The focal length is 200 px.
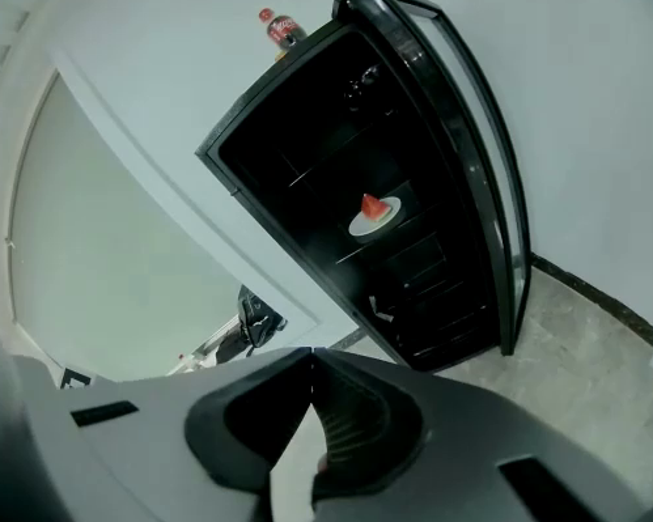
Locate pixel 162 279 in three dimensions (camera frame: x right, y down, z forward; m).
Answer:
(-0.867, 0.107, 0.861)

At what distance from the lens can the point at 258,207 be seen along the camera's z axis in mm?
342

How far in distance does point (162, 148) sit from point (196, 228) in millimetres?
327

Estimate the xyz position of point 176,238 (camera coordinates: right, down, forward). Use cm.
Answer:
(-69.9, -9.8, 77.3)

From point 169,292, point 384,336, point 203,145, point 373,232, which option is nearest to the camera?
point 203,145

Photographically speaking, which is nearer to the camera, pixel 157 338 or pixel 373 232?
pixel 373 232

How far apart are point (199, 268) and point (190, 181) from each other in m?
0.46

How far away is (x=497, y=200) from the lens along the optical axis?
25.5 cm

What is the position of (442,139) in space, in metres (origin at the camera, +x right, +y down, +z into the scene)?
(0.187, -0.190, 0.257)

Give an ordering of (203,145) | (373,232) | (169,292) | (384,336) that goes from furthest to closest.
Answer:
(169,292), (384,336), (373,232), (203,145)

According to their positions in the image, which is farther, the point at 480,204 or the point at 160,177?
the point at 160,177

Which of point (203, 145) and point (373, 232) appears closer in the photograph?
point (203, 145)

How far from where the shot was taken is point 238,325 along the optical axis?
1.04 m

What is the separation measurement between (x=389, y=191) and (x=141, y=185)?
0.92 m

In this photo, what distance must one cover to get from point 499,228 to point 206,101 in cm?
84.4

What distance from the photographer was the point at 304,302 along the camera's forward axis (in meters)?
0.89

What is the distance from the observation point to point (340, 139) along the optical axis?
1.682 ft

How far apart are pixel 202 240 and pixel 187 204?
14.8cm

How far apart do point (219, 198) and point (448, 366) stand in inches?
41.99

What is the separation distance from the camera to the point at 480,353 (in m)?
0.61

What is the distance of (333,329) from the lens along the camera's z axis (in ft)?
3.23

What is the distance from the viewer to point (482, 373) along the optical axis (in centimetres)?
57.3

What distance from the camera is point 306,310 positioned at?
0.91m
